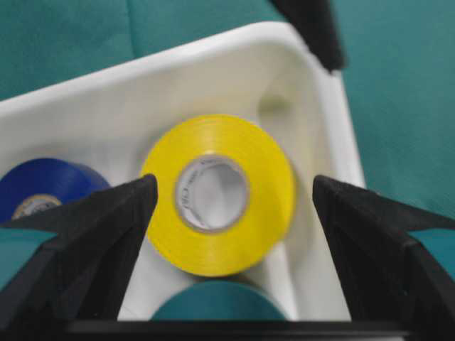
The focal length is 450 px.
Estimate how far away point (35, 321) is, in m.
0.087
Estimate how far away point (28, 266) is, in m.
0.091
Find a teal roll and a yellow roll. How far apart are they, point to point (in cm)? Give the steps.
Teal roll: at (212, 300), depth ≈ 19.7 cm
Yellow roll: at (217, 140), depth ≈ 20.1 cm
Difference across the image ≈ 7.0 cm
Depth difference = 20.1 - 19.7 = 0.4 cm
Distance = √(difference across the image² + depth difference²) = √(7.0² + 0.4²) = 7.0 cm
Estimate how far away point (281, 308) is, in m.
0.194
